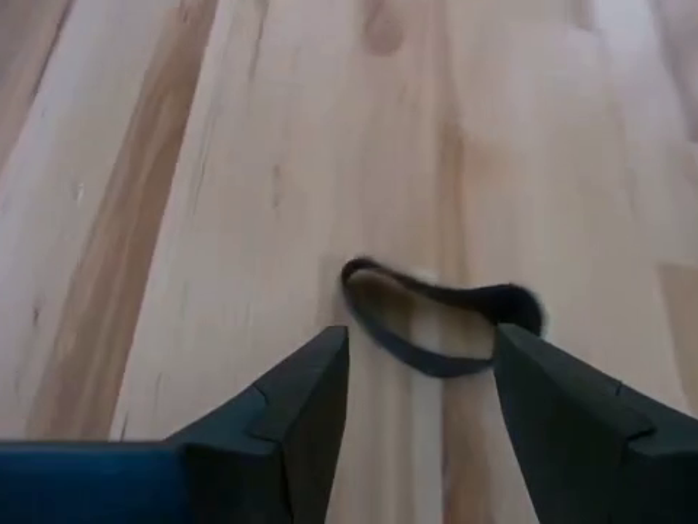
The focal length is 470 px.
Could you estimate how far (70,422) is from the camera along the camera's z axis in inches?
4.64

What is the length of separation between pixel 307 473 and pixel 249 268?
0.271ft

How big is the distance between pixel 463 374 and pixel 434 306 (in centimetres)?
2.3

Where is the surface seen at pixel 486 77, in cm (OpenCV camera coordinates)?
(5.9, -7.9, 20.0)

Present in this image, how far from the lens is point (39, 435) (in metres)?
0.116

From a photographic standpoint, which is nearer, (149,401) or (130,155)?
(149,401)

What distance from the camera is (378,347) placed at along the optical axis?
142mm

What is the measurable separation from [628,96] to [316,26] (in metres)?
0.152

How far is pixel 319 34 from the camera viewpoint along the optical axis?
0.187m

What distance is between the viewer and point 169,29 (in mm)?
171

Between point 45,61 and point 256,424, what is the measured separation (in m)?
0.151

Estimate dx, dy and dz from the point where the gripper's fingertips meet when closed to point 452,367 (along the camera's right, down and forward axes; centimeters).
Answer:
(1.3, 1.2, 3.2)

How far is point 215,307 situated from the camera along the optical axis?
0.447 ft

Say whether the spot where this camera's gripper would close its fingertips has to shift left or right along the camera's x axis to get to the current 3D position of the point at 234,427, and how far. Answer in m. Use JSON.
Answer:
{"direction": "left", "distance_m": 0.033}

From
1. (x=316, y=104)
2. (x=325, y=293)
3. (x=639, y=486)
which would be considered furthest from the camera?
(x=316, y=104)

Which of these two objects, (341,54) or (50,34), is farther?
(341,54)

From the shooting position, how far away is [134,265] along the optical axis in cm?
13.6

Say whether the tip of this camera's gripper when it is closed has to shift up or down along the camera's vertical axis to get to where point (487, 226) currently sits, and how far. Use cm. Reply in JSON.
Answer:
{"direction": "up", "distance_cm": 3.3}

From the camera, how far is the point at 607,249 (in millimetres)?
177

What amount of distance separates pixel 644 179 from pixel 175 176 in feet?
0.625

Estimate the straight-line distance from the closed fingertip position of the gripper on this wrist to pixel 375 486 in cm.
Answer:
4.6

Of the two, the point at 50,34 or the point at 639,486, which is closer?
the point at 639,486

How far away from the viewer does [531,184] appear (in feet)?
0.596

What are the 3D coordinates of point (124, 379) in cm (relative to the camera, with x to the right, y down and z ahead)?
(-5.7, 3.0, 12.4)

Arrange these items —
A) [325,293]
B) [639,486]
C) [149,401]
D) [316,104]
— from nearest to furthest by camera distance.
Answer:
[639,486], [149,401], [325,293], [316,104]

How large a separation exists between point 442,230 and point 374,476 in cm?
8.2

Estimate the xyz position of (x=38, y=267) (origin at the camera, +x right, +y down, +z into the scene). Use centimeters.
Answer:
(-8.2, 0.1, 13.0)
